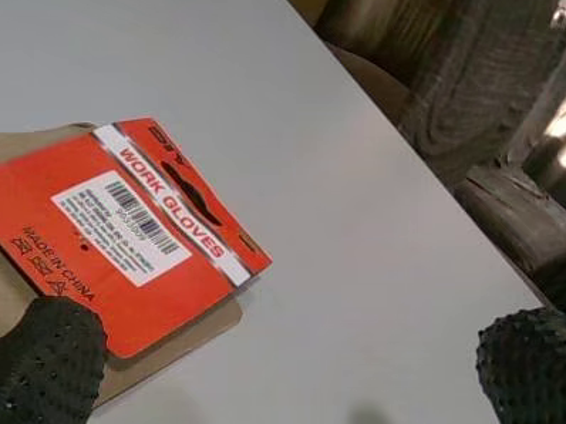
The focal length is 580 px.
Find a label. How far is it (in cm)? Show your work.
Pixel: (110, 214)
Edges: (81, 183), (163, 272)
Span in pixels = sqrt((163 - 81)**2 + (272 - 183)**2) = 121 px
Physical span ~ 3.4 cm
Depth = focal length * physical span / span in pixels = 580 * 3.4 / 121 = 16.3 cm
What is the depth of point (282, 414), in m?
0.142
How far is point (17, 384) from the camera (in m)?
0.067
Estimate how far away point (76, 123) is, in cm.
17.9
